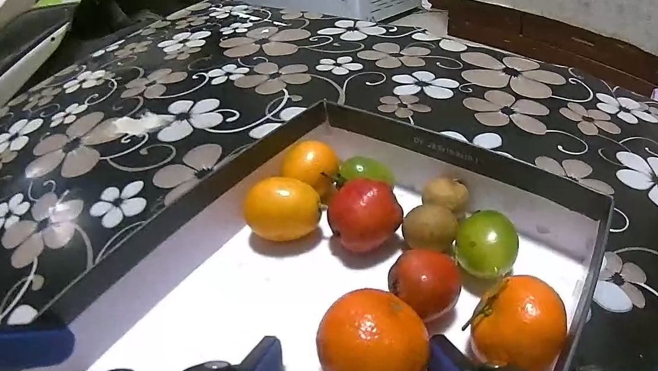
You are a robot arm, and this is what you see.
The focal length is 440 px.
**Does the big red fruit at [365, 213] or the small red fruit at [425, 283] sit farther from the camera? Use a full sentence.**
Of the big red fruit at [365, 213] and the small red fruit at [425, 283], the more distant from the viewpoint is the big red fruit.

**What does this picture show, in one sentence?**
It shows a group of colorful fruits or vegetables in a shallow box on a covered table.

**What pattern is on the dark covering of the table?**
It has white and beige flowers with curling stems.

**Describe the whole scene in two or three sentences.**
A shallow box with dark walls and a white base sits on a table covered with a dark flowered cloth. Inside it are round and oval fruits or vegetables in orange, yellow, red, green and brown. Parts of a dark gripper show along the bottom edge.

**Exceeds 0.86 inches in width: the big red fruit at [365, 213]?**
Yes

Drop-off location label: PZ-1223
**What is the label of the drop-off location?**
PZ-1223

